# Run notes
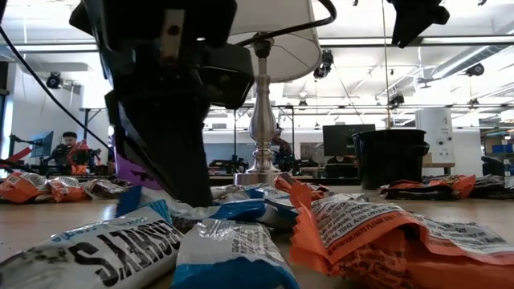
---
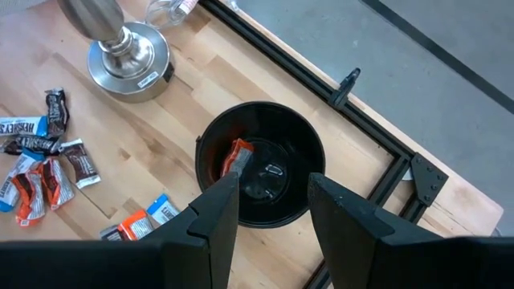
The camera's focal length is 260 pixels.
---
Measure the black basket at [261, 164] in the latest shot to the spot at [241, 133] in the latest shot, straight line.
It comes to 2.3in.
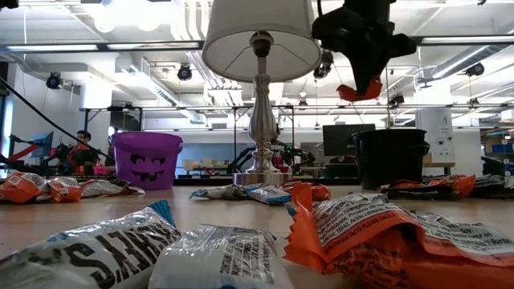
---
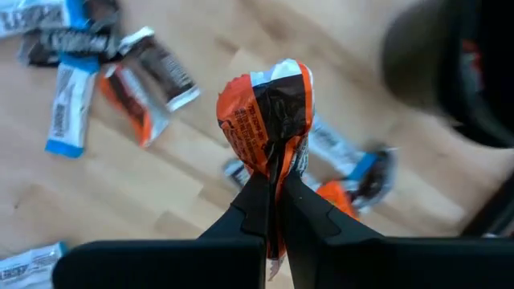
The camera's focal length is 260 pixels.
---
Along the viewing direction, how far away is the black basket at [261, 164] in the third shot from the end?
Roughly 16.2in.
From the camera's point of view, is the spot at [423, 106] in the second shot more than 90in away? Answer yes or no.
No
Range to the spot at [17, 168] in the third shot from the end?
The spot at [17, 168] in the third shot from the end sits about 14.9in away.
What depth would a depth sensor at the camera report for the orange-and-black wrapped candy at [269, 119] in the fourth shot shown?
Somewhere near 3.8in.
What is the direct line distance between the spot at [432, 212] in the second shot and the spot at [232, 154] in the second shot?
I'd say 13.1in.
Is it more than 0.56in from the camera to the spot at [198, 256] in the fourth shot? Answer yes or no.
Yes
